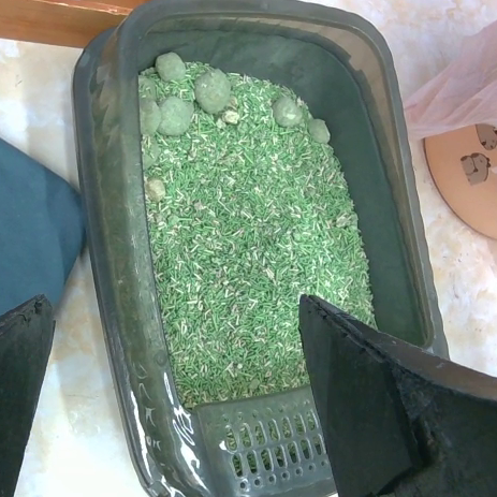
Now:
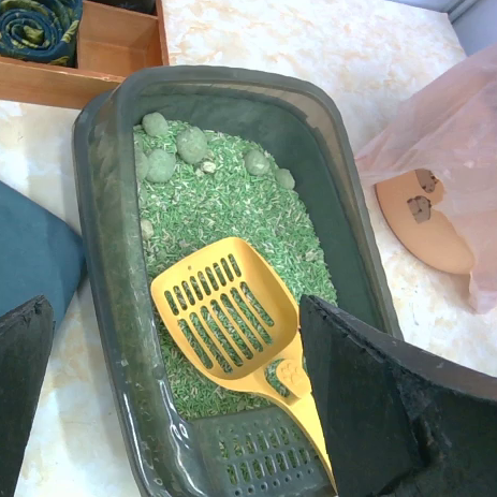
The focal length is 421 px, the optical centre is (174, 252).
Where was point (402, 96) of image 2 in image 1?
[467, 28]
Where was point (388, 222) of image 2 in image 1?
[434, 182]
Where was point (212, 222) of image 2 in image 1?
[232, 181]
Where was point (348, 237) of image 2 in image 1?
[387, 202]
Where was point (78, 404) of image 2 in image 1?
[81, 377]
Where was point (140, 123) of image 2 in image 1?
[152, 66]
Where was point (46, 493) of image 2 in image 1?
[47, 466]
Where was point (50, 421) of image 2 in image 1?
[52, 394]
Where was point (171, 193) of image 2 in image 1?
[187, 148]
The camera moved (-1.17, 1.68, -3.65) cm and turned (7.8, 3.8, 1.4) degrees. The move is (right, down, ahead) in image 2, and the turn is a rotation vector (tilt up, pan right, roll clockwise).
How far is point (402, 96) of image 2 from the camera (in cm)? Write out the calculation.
Same point in image 1: (467, 28)
Lens distortion: small
Without the rotation = (467, 28) rotated by (-7.8, -3.8, -1.4) degrees = (408, 98)
Shift in x = 408 - 402 = 6 px, too small to triangulate
Depth ≈ 61.8 cm
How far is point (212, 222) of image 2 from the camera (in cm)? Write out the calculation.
Same point in image 1: (232, 181)
Lens distortion: small
Without the rotation = (232, 181) rotated by (-7.8, -3.8, -1.4) degrees = (202, 238)
Shift in y = 238 - 222 = 16 px
Pixels from centre = 238 - 252 = -14 px
Depth = (focal length × move down - pixels from centre × move ahead) / shift = (421 × 1.68 - (-14) × (-3.65)) / 16 = (707.28 - 51.1) / 16 = 656.18 / 16 = 41.0 cm
